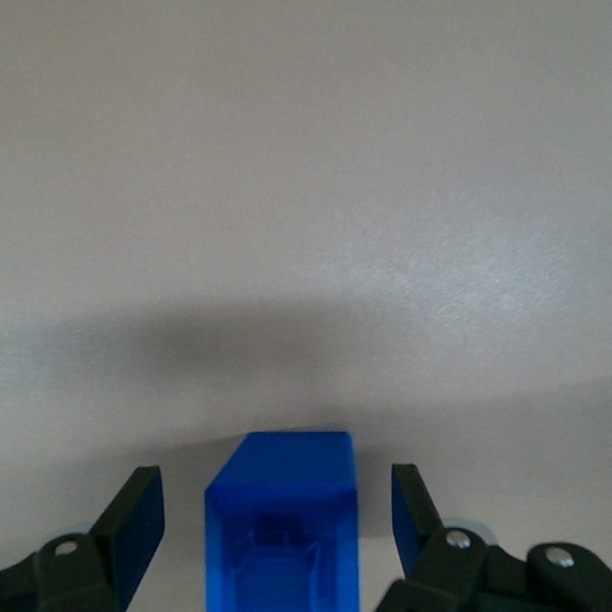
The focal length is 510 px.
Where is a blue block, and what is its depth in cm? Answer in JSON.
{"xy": [282, 525], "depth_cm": 14.5}
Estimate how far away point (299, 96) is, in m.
0.226
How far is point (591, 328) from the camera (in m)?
0.213
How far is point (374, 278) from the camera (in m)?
0.219
